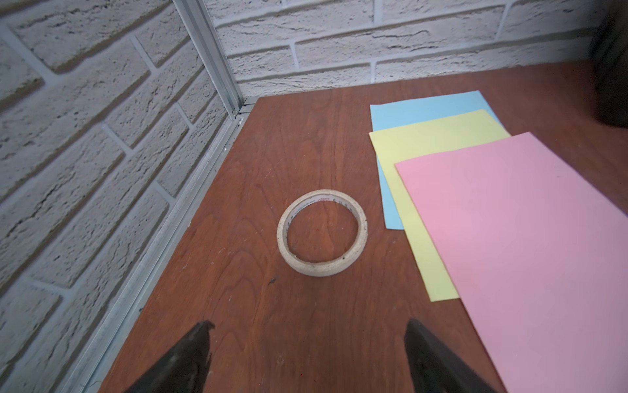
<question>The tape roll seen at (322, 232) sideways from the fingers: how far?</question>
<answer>Right by 1.5 cm.</answer>
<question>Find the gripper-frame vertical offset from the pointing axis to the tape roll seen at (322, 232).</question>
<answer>Down by 4.5 cm.</answer>
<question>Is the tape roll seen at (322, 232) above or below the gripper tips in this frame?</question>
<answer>Above.</answer>
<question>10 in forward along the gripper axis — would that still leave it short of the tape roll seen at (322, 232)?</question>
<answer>No.</answer>
